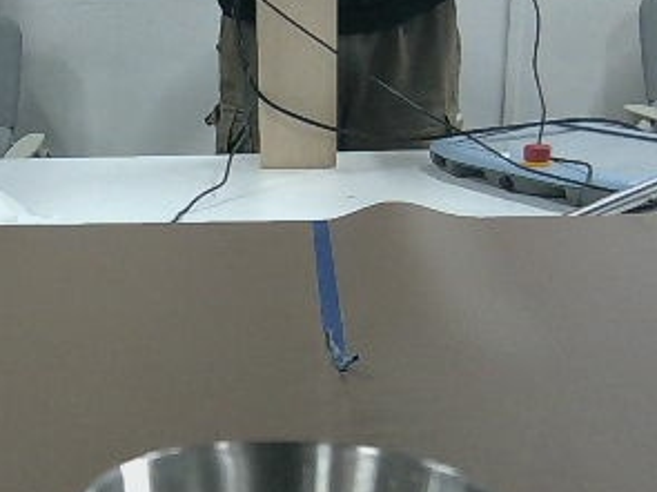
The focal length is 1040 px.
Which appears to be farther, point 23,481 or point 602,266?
point 602,266

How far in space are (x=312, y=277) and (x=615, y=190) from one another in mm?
555

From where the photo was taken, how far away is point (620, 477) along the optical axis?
37.6 cm

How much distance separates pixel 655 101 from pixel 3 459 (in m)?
2.267

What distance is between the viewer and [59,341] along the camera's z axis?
1.603ft

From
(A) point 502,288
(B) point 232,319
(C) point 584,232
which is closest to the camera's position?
(B) point 232,319

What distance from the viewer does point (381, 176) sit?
1246mm

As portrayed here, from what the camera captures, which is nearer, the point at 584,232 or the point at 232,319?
the point at 232,319

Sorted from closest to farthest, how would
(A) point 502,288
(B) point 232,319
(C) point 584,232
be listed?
(B) point 232,319 < (A) point 502,288 < (C) point 584,232

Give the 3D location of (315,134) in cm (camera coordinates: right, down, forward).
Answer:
(-1.7, -13.5, 127.7)

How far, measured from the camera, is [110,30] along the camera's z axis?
2487 mm

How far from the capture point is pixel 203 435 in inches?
15.77

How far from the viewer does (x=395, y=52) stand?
1637mm

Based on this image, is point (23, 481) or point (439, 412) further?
point (439, 412)

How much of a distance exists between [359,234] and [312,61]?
648 millimetres

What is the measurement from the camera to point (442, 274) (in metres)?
0.585

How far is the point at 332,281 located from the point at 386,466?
12.67 inches

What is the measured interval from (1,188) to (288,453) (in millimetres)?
1043

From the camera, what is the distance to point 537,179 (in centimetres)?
111.9

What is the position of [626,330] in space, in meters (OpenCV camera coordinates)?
(0.139, 0.040, 0.508)

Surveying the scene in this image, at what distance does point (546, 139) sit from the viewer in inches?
50.16

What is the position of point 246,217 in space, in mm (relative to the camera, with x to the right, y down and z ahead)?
(-86, -30, 1079)

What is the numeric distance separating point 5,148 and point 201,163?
3.367 feet
